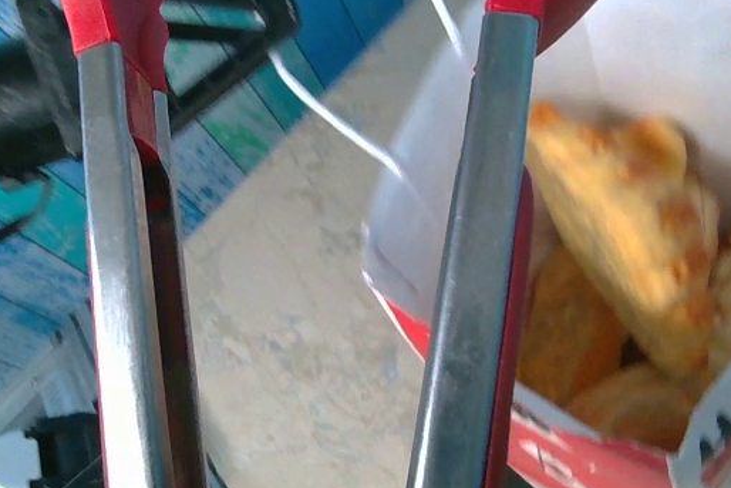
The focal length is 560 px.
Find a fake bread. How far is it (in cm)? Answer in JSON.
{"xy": [633, 216], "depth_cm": 24.5}
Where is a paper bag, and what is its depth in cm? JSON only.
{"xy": [654, 49], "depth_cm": 27.5}
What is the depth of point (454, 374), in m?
0.06
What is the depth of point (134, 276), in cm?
6.9
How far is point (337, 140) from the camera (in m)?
0.65
